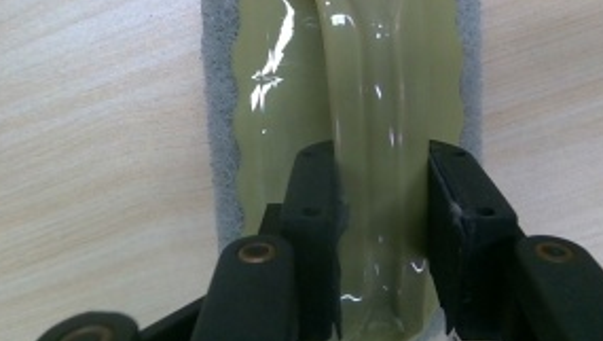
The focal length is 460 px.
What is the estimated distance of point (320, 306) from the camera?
0.258 ft

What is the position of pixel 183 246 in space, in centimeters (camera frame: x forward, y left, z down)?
(17.0, 4.2, 2.7)

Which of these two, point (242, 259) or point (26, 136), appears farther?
point (26, 136)

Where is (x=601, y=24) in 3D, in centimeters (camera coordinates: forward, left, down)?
(15.1, -10.5, -5.1)

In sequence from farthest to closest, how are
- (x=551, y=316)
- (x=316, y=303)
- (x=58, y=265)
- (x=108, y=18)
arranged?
(x=58, y=265)
(x=108, y=18)
(x=316, y=303)
(x=551, y=316)

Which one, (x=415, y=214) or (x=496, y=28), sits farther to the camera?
(x=496, y=28)

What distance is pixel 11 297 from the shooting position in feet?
0.570

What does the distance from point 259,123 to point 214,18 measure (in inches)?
1.64

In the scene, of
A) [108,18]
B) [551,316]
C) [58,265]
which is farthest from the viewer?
[58,265]

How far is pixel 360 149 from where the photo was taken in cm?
9.4

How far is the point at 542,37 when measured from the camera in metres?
0.152

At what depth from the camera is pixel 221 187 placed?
0.505 ft

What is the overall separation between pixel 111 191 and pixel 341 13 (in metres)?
0.111

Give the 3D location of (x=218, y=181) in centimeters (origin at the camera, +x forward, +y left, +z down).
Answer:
(15.5, 2.7, 0.3)

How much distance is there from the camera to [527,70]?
0.508 ft

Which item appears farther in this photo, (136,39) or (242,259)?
(136,39)

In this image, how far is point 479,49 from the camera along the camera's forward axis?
0.152 metres

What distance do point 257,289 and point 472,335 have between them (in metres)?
0.042

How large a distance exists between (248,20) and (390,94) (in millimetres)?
44

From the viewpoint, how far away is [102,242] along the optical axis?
0.554ft

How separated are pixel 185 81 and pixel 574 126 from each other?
0.456 feet

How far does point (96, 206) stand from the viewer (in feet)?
0.542
